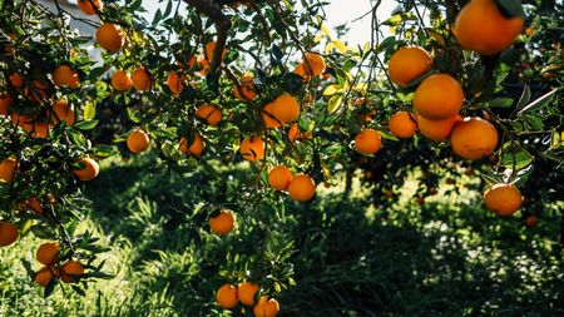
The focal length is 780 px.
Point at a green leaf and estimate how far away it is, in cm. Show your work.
Pixel: (539, 102)
Endpoints: (518, 114), (557, 90)
Size in the image = √((557 − 518)² + (114 − 90)²) = 46 px
Physical size ≈ 8.3 cm
Distance = focal length × physical size / size in the image = 780 × 8.3 / 46 = 140.7 cm
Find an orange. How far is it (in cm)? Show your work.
Pixel: (439, 97)
Endpoints: (414, 105), (461, 88)
Size in the image = √((461 − 414)² + (105 − 88)²) = 50 px
Physical size ≈ 7.5 cm
Distance = focal length × physical size / size in the image = 780 × 7.5 / 50 = 117.0 cm
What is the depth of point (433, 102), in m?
1.149
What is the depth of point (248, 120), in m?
1.727
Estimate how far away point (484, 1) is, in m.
1.076
